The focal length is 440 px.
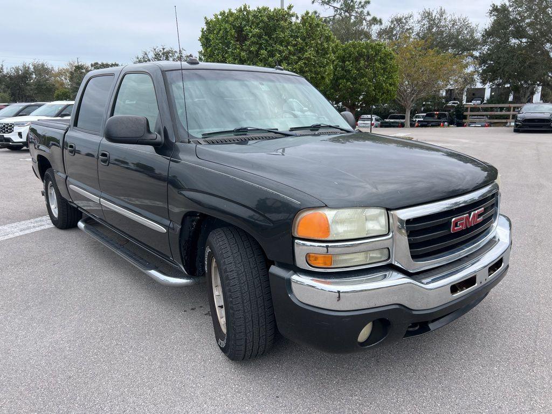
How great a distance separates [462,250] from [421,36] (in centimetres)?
4355

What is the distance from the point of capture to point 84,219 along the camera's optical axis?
4961mm

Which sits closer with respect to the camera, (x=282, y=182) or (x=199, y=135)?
(x=282, y=182)

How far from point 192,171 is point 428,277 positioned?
146 centimetres

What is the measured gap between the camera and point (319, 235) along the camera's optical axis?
205 cm

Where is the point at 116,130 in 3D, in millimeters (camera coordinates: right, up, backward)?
(-1010, 485, -2807)

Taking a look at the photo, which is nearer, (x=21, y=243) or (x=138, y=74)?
(x=138, y=74)

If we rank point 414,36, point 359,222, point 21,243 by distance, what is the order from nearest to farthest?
point 359,222 < point 21,243 < point 414,36

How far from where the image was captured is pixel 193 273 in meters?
3.01

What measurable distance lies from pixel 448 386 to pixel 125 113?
302cm

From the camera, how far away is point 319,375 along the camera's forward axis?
253 cm

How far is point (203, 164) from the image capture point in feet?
8.65

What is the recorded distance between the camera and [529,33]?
35.1 meters

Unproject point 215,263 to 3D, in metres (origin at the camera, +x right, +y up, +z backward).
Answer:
(-0.35, -0.33, -2.56)

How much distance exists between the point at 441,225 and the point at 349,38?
132 ft

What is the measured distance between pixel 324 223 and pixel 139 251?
282 centimetres

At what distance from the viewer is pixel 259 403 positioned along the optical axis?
2.31 metres

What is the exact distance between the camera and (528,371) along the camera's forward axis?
2.51m

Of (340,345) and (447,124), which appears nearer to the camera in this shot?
(340,345)

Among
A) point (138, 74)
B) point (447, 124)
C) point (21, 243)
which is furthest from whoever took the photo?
point (447, 124)

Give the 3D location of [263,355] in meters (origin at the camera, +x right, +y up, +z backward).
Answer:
(-0.07, -0.90, -2.68)

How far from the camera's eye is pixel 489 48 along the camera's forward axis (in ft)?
122

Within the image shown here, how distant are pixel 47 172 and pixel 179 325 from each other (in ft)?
10.7
